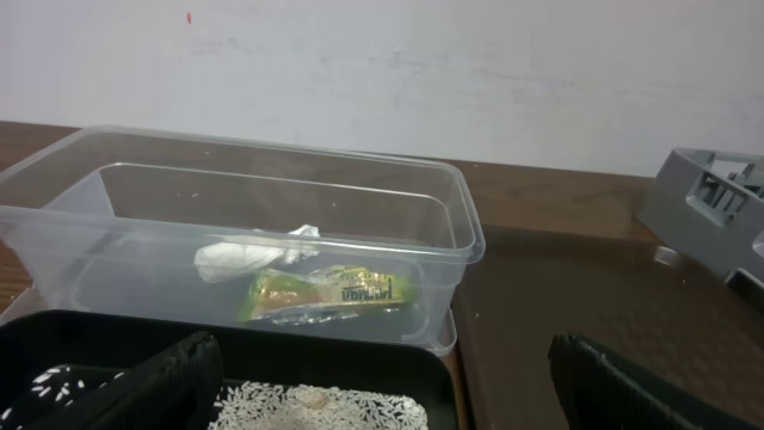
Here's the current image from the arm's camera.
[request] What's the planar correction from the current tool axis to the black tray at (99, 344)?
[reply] left: 18.0 cm and down: 10.8 cm
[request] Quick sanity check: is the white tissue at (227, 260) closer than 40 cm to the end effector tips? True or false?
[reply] true
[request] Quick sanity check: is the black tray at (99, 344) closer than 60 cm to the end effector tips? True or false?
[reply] true
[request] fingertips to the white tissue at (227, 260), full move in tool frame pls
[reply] left: 10.2 cm, down: 6.4 cm and forward: 14.1 cm
